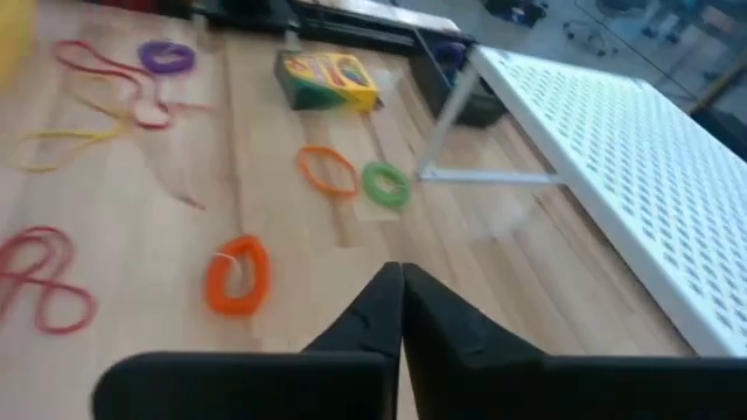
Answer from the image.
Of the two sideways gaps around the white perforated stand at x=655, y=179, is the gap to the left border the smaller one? no
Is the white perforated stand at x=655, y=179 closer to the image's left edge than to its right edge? no
